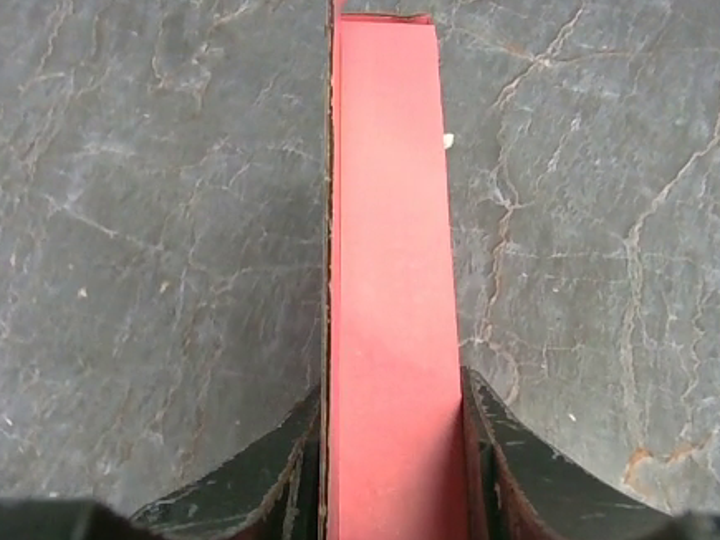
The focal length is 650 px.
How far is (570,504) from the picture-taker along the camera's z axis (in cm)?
7.5

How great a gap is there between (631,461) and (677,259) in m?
0.075

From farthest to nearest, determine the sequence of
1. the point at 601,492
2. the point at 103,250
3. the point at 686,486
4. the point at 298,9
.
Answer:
the point at 298,9
the point at 103,250
the point at 686,486
the point at 601,492

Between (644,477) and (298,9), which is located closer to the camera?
(644,477)

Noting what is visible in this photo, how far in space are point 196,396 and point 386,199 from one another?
102mm

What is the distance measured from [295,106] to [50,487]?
15.2 centimetres

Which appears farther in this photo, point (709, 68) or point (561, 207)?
point (709, 68)

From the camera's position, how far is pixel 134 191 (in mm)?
235

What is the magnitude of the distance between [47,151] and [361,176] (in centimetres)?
15.4

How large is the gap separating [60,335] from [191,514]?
158 millimetres

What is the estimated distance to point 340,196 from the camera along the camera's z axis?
13.6 cm

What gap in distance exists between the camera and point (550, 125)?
24.5 cm

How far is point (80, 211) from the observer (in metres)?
0.231

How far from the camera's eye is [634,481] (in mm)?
188

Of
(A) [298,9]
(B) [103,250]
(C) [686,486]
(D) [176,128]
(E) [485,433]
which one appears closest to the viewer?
(E) [485,433]

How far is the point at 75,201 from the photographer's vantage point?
0.233 metres

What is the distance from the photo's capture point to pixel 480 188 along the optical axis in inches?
9.19

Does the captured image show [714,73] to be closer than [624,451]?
No

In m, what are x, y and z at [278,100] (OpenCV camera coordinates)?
(-0.030, -0.064, 0.251)

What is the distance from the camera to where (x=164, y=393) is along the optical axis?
0.203 m

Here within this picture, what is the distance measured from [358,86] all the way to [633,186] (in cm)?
13.1

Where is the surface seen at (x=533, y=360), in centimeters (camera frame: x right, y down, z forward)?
(5.6, 2.9, 20.5)

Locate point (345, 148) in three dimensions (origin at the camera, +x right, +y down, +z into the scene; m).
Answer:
(-0.003, -0.026, 0.142)
